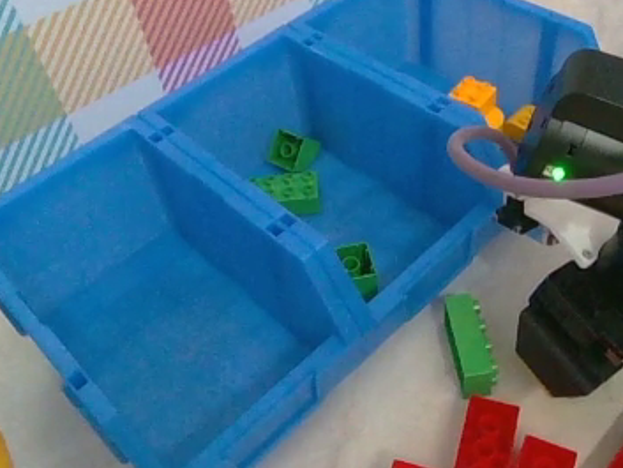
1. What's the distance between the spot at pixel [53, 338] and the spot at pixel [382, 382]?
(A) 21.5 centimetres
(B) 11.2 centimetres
(A) 21.5 centimetres
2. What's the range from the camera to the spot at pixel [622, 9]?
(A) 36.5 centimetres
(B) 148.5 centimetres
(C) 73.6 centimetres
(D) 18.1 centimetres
(C) 73.6 centimetres
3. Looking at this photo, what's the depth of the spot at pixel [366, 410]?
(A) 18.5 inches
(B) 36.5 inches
(A) 18.5 inches
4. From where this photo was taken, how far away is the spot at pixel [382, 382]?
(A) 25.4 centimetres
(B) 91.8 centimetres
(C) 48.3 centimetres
(C) 48.3 centimetres
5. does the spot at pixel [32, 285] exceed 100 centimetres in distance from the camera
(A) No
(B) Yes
(A) No
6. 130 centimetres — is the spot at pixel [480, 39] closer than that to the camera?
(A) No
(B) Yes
(B) Yes
